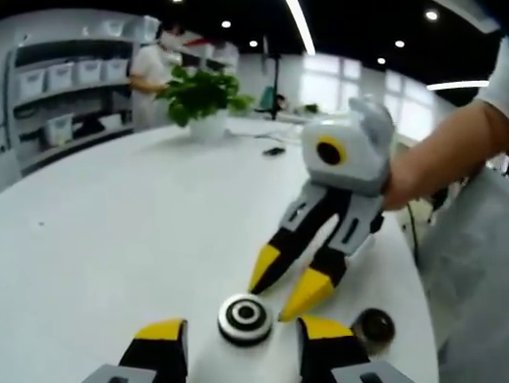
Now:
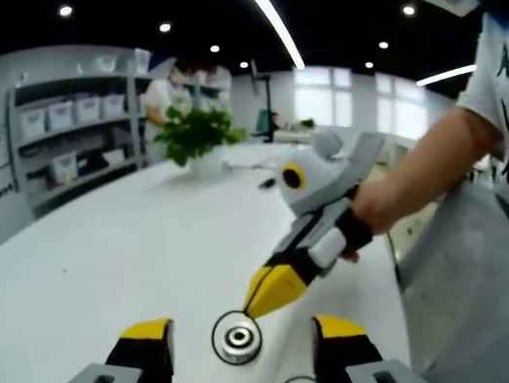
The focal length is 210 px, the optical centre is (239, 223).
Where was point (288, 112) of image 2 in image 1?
[293, 95]
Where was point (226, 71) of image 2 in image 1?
[234, 48]
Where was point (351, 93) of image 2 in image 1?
[359, 85]
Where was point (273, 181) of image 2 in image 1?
[279, 150]
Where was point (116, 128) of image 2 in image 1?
[116, 93]
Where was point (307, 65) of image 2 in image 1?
[318, 52]
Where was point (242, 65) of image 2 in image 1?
[251, 44]
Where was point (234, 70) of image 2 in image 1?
[243, 48]
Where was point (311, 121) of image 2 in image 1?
[314, 107]
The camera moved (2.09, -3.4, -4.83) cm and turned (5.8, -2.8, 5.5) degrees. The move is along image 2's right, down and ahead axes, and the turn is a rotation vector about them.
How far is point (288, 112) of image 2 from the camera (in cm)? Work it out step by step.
Same point in image 1: (293, 95)
Lens distortion: too large to triangulate
Depth by eye ≈ 466.2 cm
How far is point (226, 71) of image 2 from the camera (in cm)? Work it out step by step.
Same point in image 1: (234, 48)
Lens distortion: too large to triangulate
Depth by eye ≈ 388.7 cm
